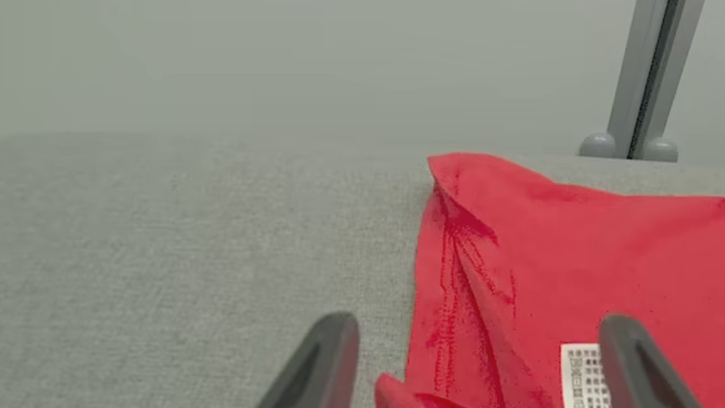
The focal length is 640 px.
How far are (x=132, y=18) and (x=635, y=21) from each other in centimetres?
52.5

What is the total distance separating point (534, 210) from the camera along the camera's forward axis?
1.044 feet

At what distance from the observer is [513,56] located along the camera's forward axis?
67.8cm

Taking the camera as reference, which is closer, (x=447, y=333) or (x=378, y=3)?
(x=447, y=333)

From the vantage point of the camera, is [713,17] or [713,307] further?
[713,17]

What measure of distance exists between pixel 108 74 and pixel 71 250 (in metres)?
0.53

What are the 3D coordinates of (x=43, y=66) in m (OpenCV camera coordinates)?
(-0.347, -0.149, 0.810)

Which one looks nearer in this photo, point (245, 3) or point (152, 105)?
point (245, 3)

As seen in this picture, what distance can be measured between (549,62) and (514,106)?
0.202ft

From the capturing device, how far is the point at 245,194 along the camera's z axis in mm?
360

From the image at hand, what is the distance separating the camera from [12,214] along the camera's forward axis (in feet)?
1.17

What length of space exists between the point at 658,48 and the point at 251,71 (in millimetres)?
441

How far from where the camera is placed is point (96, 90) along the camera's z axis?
813 mm

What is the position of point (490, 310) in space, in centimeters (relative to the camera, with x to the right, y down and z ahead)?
(5.0, 4.2, 24.5)

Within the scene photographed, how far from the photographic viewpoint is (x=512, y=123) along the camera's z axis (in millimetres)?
718

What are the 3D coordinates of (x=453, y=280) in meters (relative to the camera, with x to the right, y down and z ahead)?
(0.039, 0.033, 0.274)

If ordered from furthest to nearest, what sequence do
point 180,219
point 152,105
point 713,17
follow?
point 152,105
point 713,17
point 180,219

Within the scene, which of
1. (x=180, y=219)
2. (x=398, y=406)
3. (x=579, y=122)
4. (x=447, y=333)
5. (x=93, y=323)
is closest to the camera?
(x=398, y=406)

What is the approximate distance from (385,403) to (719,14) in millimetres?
606

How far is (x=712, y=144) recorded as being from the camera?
680 mm

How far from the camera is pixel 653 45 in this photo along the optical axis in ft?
2.10

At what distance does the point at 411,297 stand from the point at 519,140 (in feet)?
1.63

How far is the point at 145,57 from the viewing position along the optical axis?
0.78 metres
